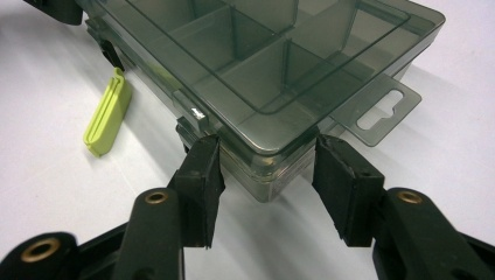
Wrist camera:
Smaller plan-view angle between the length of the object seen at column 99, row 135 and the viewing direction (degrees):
4°
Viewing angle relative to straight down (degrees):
35°
